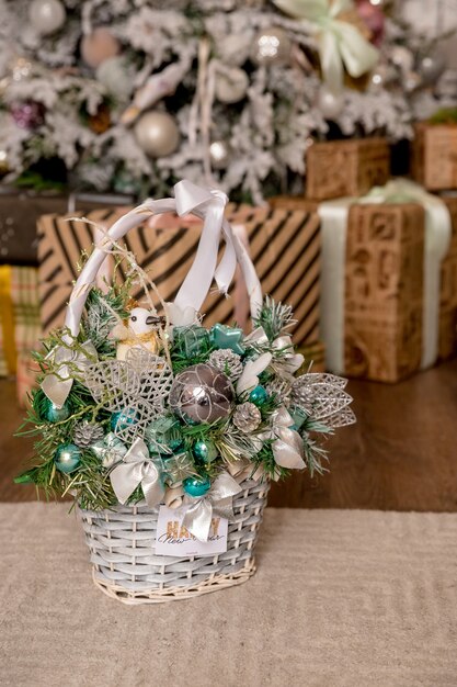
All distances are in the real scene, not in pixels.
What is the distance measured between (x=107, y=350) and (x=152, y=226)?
2.96 ft

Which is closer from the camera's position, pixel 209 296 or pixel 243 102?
pixel 209 296

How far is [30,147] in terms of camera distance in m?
2.58

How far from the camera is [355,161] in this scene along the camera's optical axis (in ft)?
8.64

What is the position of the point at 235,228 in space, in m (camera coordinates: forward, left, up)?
(2.13, -0.01, 0.26)

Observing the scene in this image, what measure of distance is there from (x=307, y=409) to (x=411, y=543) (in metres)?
0.32

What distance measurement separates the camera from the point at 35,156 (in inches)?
101

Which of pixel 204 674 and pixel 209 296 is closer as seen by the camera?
pixel 204 674

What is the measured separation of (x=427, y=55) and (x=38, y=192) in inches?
56.3

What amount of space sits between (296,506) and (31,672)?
639mm

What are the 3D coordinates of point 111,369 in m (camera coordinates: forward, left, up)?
(1.18, 0.15, -0.03)

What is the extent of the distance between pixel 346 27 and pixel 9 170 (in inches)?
40.6

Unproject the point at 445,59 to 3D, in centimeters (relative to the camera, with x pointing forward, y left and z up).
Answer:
(318, -73, 96)

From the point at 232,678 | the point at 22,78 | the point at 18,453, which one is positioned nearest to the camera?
the point at 232,678

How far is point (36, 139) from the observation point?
256 centimetres

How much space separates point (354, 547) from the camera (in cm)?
147

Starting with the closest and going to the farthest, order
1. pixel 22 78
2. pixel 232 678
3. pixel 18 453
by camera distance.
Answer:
pixel 232 678 < pixel 18 453 < pixel 22 78

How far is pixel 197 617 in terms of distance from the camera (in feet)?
4.10

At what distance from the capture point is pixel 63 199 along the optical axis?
241 cm

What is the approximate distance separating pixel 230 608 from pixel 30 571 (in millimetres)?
323

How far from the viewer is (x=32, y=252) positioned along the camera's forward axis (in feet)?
7.84

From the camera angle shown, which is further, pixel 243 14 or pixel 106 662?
pixel 243 14

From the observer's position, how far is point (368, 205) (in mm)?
2451
